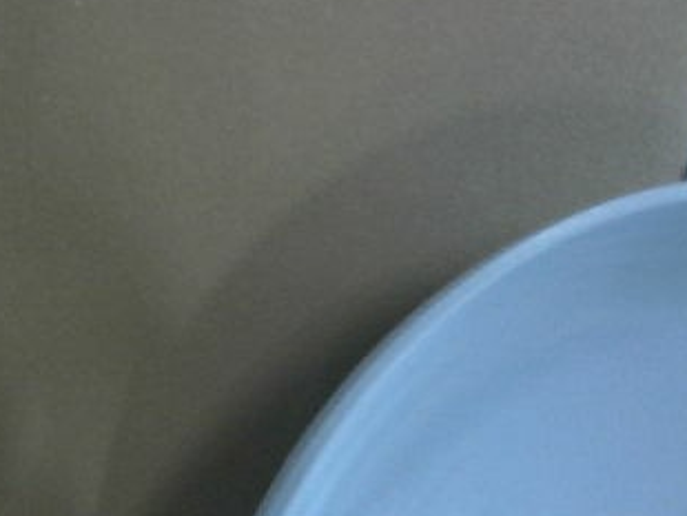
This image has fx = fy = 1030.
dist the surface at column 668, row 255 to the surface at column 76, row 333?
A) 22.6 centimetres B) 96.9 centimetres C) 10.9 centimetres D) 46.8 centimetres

C)

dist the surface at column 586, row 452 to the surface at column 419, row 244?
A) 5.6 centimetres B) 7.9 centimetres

A)

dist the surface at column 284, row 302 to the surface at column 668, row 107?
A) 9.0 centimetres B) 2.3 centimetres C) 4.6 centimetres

A)

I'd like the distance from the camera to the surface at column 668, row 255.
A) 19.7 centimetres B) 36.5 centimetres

A)

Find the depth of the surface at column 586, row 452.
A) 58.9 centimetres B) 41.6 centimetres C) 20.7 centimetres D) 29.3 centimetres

C)

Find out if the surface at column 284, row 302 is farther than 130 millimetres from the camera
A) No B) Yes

B)

